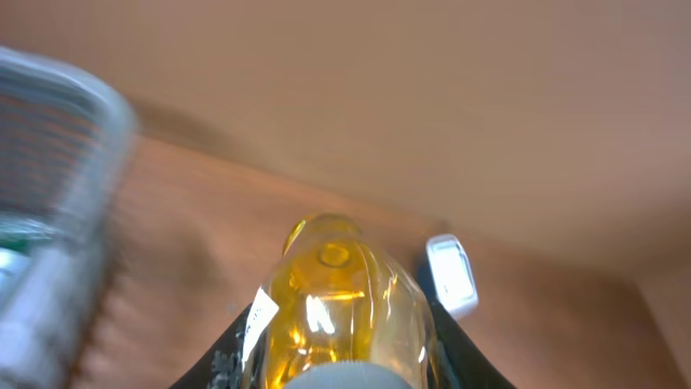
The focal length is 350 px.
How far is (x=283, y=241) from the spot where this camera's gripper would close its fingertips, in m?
0.547

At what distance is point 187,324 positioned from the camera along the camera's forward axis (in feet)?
1.622

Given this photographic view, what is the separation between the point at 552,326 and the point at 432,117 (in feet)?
1.809

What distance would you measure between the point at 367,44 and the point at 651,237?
810 millimetres

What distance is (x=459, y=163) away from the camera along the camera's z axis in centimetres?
65.1

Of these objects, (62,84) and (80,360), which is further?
(80,360)

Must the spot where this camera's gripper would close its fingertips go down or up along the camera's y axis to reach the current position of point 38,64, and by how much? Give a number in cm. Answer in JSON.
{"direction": "up", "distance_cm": 15.3}

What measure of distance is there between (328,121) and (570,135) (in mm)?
406

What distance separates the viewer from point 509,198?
723 millimetres

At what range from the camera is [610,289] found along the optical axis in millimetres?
914

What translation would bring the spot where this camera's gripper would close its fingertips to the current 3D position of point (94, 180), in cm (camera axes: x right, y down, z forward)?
(-21.1, -4.6, 19.6)

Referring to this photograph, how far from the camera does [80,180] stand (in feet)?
0.926

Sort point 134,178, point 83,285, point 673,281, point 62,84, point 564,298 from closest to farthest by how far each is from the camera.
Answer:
point 62,84 < point 83,285 < point 134,178 < point 564,298 < point 673,281

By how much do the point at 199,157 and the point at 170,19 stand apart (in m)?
0.256

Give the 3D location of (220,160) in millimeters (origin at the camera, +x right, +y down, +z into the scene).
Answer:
(-242, -67, 675)

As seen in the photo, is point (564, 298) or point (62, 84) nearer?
point (62, 84)

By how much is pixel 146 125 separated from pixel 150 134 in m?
0.020

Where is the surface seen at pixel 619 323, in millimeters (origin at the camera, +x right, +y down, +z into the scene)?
(670, 316, 851)

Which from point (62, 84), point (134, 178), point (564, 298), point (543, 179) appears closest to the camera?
point (62, 84)

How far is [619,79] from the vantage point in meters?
0.495

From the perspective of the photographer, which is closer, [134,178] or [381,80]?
[381,80]

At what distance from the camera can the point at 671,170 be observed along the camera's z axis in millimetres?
628

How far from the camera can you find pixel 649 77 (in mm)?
489

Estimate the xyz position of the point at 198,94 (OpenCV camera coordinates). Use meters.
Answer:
(-0.240, -0.162, 0.564)

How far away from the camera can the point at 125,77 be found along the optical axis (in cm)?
54.5

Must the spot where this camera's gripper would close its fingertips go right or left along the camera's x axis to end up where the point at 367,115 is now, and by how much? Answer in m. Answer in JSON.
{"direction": "right", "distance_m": 0.036}

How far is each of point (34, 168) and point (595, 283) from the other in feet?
3.780
